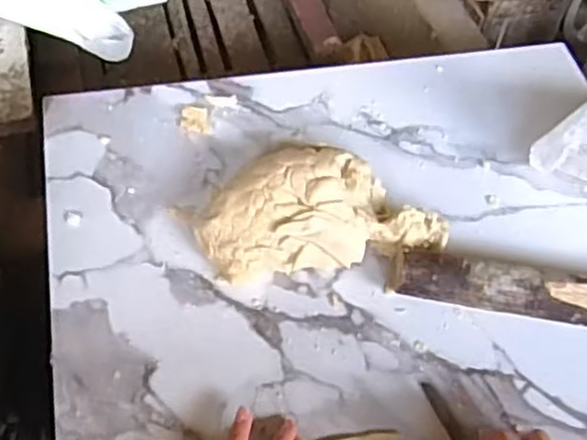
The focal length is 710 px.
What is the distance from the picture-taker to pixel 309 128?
609 mm

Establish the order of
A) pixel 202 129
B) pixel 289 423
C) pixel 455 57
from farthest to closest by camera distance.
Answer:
1. pixel 455 57
2. pixel 202 129
3. pixel 289 423

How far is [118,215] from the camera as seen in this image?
547 millimetres

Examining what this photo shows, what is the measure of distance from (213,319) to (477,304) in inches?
7.38

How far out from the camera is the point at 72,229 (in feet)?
1.763

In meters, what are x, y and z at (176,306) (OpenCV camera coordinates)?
(-0.084, 0.061, 0.511)

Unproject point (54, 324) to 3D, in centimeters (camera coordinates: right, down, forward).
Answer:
(-16.5, 7.1, 49.5)

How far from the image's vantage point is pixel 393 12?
1107mm

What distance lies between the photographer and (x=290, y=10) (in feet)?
3.894

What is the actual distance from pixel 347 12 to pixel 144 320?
88.7 centimetres

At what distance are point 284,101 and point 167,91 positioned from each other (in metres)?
0.102

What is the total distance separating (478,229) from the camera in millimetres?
565

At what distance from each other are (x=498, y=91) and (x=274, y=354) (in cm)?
33.1

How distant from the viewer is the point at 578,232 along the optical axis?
0.570 m

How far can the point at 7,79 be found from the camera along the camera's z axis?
2.877 ft

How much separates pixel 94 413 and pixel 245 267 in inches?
5.45

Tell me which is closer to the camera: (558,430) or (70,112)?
(558,430)

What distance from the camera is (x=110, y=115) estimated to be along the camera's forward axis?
59.7 centimetres

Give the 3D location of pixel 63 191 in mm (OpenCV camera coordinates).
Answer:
(-179, -22, 552)

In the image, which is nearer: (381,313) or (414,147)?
(381,313)

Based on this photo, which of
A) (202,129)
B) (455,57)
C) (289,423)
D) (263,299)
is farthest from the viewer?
(455,57)
